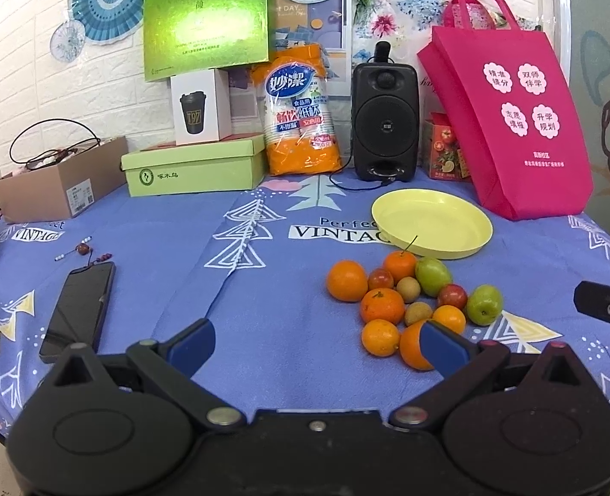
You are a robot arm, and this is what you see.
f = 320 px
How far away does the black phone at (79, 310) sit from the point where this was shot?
I'd estimate 29.5 cm.
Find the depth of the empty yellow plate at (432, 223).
Somewhere near 45.5 cm.
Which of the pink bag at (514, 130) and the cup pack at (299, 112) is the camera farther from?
I'd go with the cup pack.
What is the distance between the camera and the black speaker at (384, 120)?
Approximately 54.2 cm.
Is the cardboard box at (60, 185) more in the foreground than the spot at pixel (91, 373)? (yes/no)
No
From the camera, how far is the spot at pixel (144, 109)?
66.0 cm, roughly.
